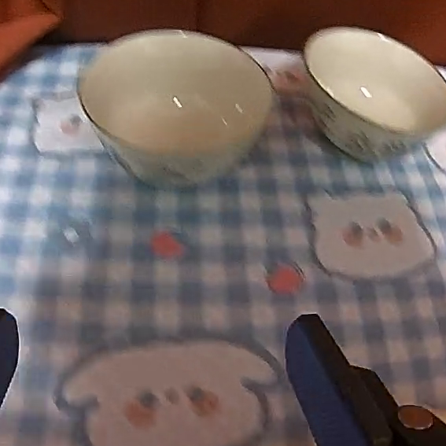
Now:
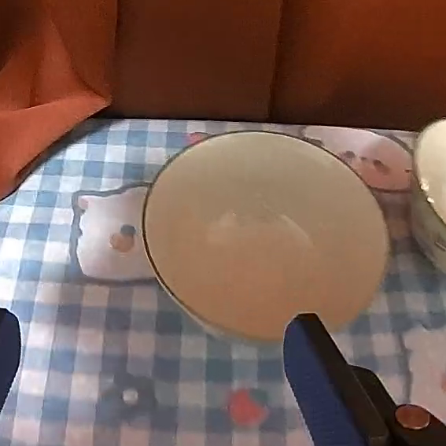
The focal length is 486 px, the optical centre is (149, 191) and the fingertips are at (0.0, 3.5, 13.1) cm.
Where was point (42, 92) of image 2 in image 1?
[10, 14]
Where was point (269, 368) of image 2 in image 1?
[187, 214]
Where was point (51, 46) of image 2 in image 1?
out of view
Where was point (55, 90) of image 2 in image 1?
[19, 12]
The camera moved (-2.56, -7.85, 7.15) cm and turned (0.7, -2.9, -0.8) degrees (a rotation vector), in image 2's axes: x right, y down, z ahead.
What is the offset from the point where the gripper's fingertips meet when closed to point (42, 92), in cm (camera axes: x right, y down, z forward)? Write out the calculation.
In image 1: (10, 14)
Lens distortion: too large to triangulate
Depth by eye ≈ 31.5 cm
Right of the camera ≈ -7.1 cm
Down from the camera ≈ -6.6 cm
Offset = (right, down, depth) - fingertips = (-7.1, -6.6, 31.5) - (0.0, 3.5, 13.1) = (-7.1, -10.1, 18.4) cm
Between the fingers? no
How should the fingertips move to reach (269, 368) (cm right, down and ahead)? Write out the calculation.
In image 1: (187, 214)
Lens distortion: too large to triangulate
Depth by eye ≈ 25.4 cm
Right of the camera ≈ 6.7 cm
Down from the camera ≈ 9.9 cm
Offset = (right, down, depth) - fingertips = (6.7, 9.9, 25.4) - (0.0, 3.5, 13.1) = (6.7, 6.4, 12.3) cm
Between the fingers? no
